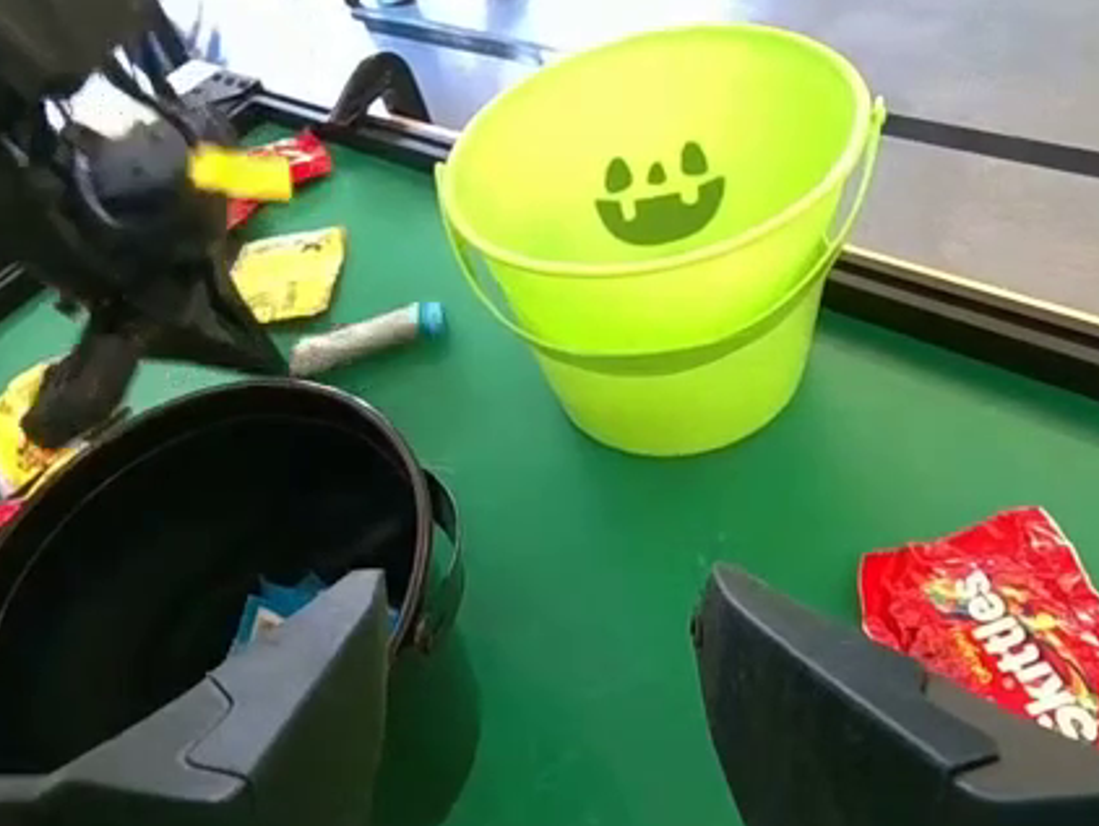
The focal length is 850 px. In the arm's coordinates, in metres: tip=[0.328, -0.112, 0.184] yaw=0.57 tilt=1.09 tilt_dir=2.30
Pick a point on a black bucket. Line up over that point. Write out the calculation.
Black bucket: pixel (261, 480)
Spot straight below the gripper: below the image
Offset right in the image ≈ -0.123 m
Offset up in the image ≈ 0.135 m
Image right, in the arm's axes = (cos(yaw), sin(yaw)) = (cos(0.57), sin(0.57)) = (0.842, 0.540)
Image up, in the arm's axes = (-sin(yaw), cos(yaw)) = (-0.540, 0.842)
Move = offset right · image right + offset up · image up = -0.123 · (0.842, 0.540) + 0.135 · (-0.540, 0.842) = (-0.176, 0.047) m
Target = tip + move = (0.328, -0.112) + (-0.176, 0.047) = (0.152, -0.065) m
Length of the move = √((-0.176)² + 0.047²) = 0.182 m
Already lined up (within 0.02 m)? 0.182 ≥ 0.02, so no
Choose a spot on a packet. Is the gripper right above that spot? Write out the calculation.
Packet: pixel (985, 603)
Spot straight below the gripper: below the image
Offset right in the image ≈ 0.108 m
Offset up in the image ≈ 0.087 m
Image right, in the arm's axes = (cos(yaw), sin(yaw)) = (cos(0.57), sin(0.57)) = (0.842, 0.540)
Image up, in the arm's axes = (-sin(yaw), cos(yaw)) = (-0.540, 0.842)
Move = offset right · image right + offset up · image up = 0.108 · (0.842, 0.540) + 0.087 · (-0.540, 0.842) = (0.044, 0.132) m
Target = tip + move = (0.328, -0.112) + (0.044, 0.132) = (0.372, 0.020) m
Length of the move = √(0.044² + 0.132²) = 0.139 m
Lined up (within 0.02 m)? 0.139 ≥ 0.02, so no
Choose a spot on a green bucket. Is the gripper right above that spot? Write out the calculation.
Green bucket: pixel (644, 175)
Spot straight below the gripper: below the image
Offset right in the image ≈ 0.032 m
Offset up in the image ≈ 0.287 m
Image right, in the arm's axes = (cos(yaw), sin(yaw)) = (cos(0.57), sin(0.57)) = (0.842, 0.540)
Image up, in the arm's axes = (-sin(yaw), cos(yaw)) = (-0.540, 0.842)
Move = offset right · image right + offset up · image up = 0.032 · (0.842, 0.540) + 0.287 · (-0.540, 0.842) = (-0.128, 0.259) m
Target = tip + move = (0.328, -0.112) + (-0.128, 0.259) = (0.200, 0.147) m
Length of the move = √((-0.128)² + 0.259²) = 0.289 m
Lined up (within 0.02 m)? 0.289 ≥ 0.02, so no
